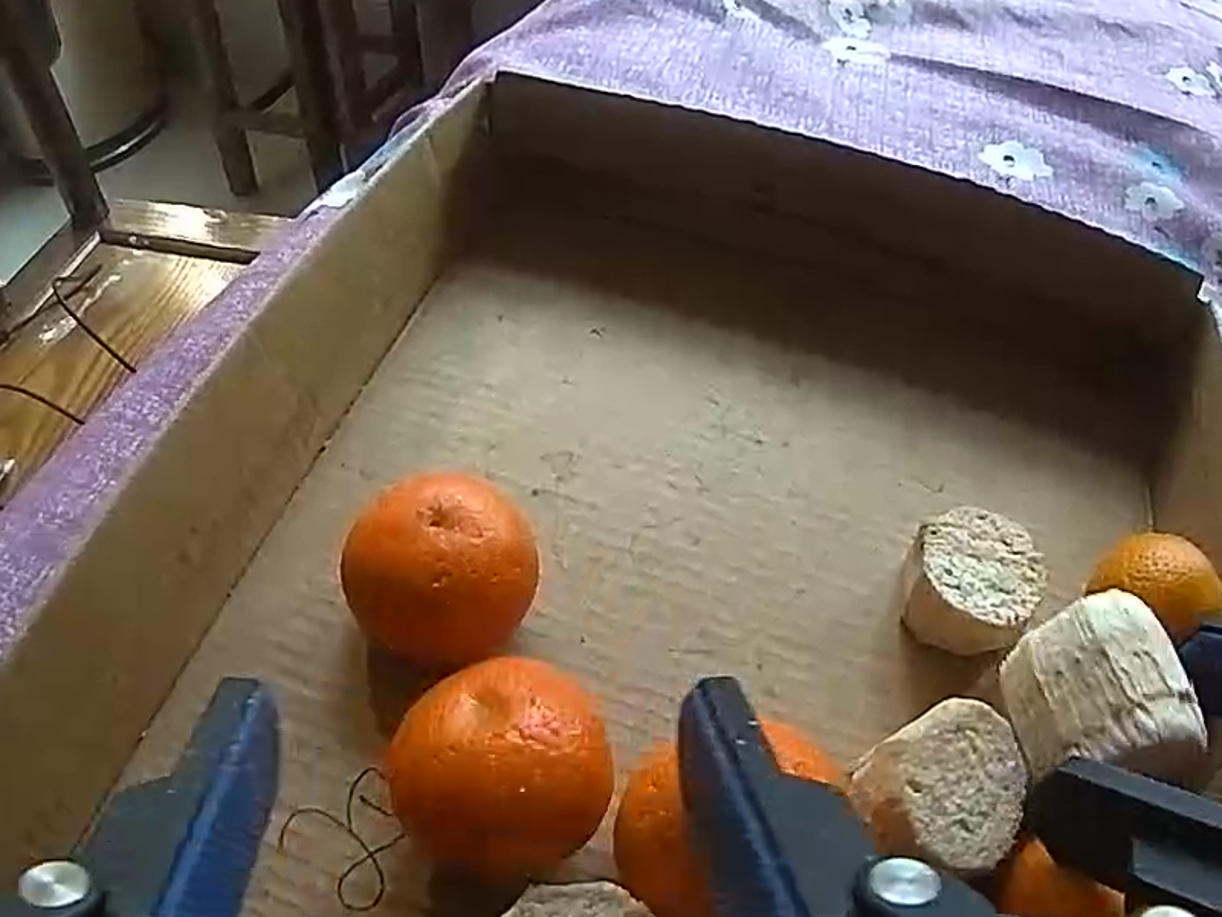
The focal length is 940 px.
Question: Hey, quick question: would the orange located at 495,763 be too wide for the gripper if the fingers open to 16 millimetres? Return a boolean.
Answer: True

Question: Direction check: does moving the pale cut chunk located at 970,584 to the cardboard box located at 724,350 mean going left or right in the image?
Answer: Left.

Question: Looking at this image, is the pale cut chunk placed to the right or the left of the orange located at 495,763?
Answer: Right.

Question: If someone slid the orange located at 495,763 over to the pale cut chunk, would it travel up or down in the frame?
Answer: Up.

